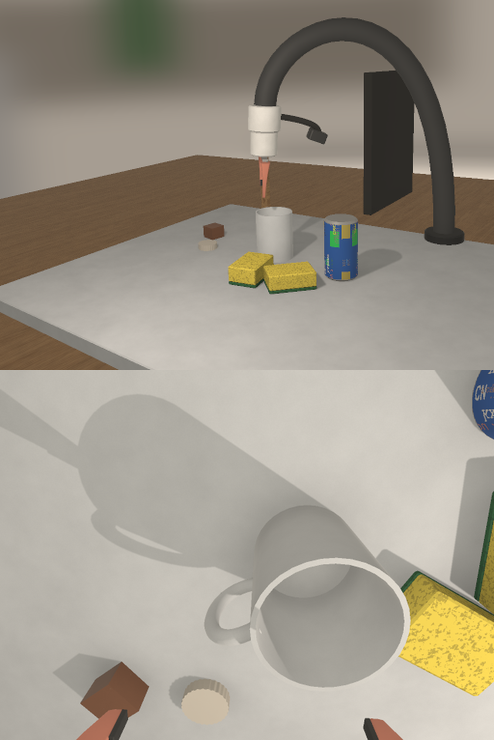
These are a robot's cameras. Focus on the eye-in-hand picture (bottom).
**Tell me the distance between pixel <108, 430> and the cap seen at <205, 702>. [centimeters]**
25.0cm

**The block seen at <116, 692>: less than 19cm from camera? Return a boolean.**
False

**The cap seen at <205, 702> is how far from the camera (centimeters)?**
31.6cm

**depth from camera for the mug seen at <317, 604>
[centimeters]**
26.6cm

**What depth would a depth sensor at the camera report for pixel <80, 617> (centimeters)?**
30.1cm

